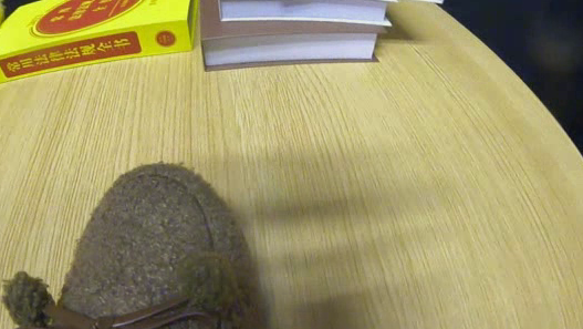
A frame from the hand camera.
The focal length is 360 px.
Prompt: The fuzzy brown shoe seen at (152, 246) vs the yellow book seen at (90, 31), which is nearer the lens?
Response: The fuzzy brown shoe.

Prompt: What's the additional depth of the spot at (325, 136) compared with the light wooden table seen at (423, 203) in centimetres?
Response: 3.7 cm.

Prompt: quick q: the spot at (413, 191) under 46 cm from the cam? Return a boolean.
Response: True

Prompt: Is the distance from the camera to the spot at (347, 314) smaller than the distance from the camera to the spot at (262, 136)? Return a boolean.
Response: True

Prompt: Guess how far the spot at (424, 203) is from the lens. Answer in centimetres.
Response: 21.9 cm.

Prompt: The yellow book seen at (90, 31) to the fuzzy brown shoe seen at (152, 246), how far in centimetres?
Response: 28.8 cm.

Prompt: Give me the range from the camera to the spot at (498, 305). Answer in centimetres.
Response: 17.0 cm.

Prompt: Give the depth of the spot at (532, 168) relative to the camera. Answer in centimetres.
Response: 24.6 cm.

